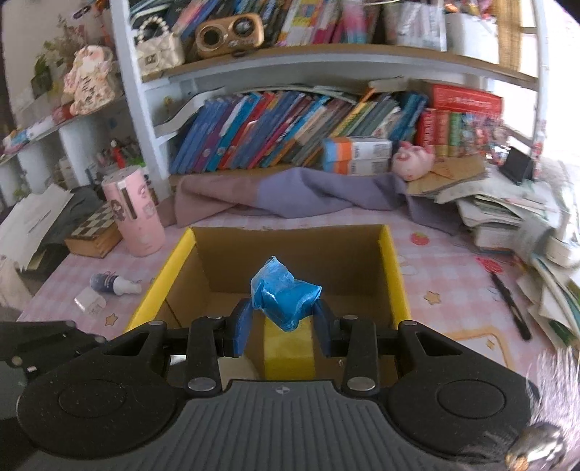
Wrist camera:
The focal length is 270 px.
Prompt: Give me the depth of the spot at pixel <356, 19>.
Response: 38.8 cm

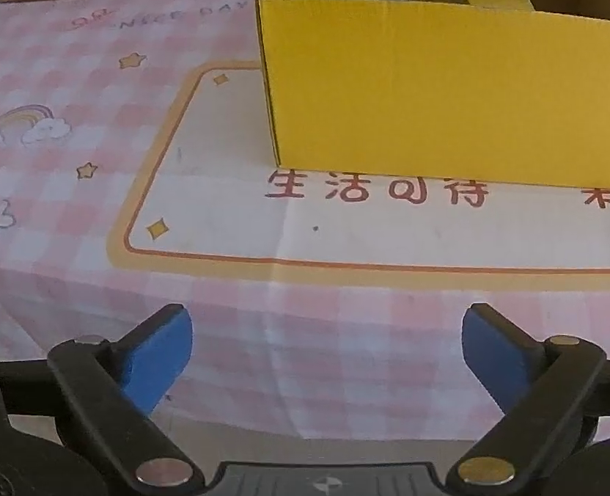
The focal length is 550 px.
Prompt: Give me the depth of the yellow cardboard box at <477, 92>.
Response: 27.4 cm

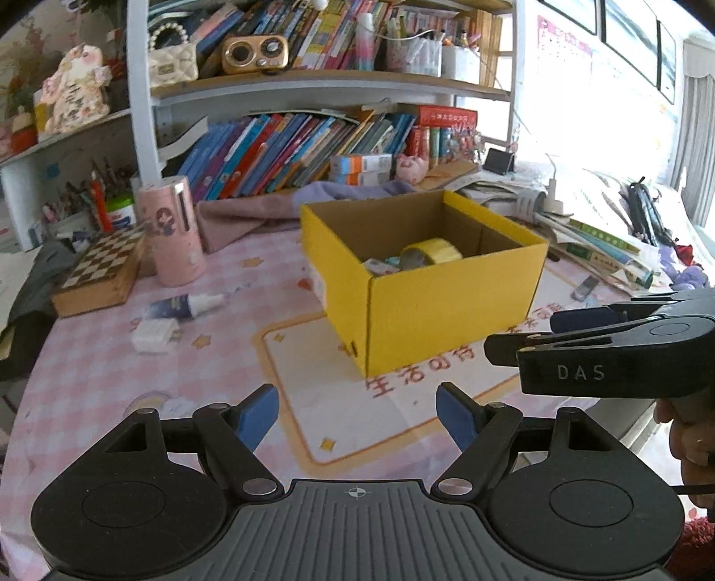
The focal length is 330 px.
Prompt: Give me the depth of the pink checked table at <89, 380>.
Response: 30.6 cm

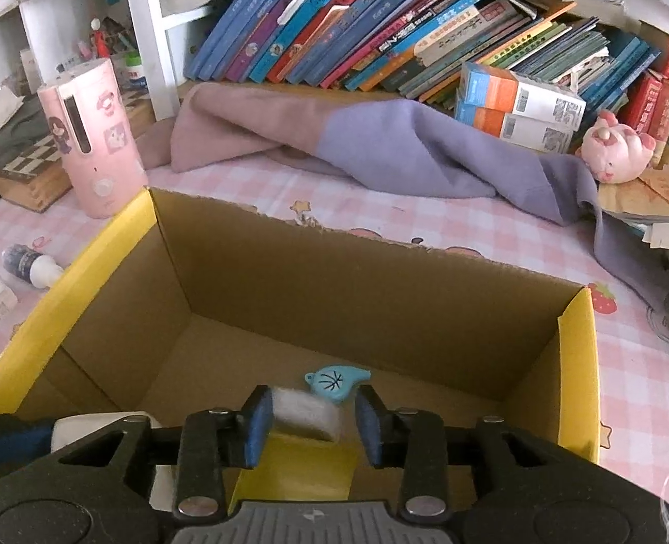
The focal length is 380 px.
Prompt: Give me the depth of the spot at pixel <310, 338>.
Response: 25.0 cm

